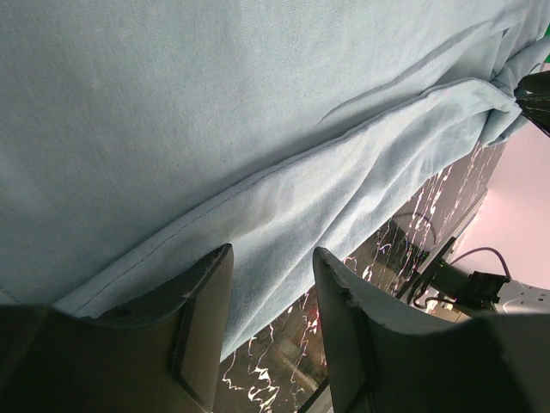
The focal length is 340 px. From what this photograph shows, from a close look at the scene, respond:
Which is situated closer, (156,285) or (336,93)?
(156,285)

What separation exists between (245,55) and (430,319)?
98 mm

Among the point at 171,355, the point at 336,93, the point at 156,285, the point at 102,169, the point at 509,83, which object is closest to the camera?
the point at 171,355

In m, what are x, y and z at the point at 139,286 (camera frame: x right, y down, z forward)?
(-0.050, 0.028, 0.121)

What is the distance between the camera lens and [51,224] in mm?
94

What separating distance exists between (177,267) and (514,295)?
66.5cm

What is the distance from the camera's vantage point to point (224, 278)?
0.435 feet

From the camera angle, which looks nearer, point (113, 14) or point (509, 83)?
point (113, 14)

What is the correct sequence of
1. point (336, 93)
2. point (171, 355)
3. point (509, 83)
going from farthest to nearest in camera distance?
1. point (509, 83)
2. point (336, 93)
3. point (171, 355)

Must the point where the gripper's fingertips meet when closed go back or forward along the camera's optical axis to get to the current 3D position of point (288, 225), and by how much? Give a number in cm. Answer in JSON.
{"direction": "forward", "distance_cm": 2.7}

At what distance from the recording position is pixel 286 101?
14.1 centimetres

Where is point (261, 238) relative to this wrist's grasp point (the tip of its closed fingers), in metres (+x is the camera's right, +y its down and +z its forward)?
(-0.005, -0.005, 0.016)

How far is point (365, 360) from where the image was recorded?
70mm

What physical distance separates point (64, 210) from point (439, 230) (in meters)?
0.605

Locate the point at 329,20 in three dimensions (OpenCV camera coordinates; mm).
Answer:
(22, -78, 137)

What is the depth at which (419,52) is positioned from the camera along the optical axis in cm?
20.3

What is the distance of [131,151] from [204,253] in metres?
0.054

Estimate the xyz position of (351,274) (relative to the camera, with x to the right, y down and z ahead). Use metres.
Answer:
(0.024, 0.021, 0.106)

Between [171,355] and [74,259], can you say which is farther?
[74,259]

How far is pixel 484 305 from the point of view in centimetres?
61.8

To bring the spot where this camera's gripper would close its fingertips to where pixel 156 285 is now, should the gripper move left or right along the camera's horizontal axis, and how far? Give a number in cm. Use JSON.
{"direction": "left", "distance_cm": 4.3}

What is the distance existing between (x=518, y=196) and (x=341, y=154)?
0.858 metres

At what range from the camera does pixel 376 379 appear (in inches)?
2.48

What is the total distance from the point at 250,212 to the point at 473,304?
64.9cm

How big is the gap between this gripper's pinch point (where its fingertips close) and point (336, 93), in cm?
8.3

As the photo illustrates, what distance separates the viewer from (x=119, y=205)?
0.107 m

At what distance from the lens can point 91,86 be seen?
8.5 centimetres
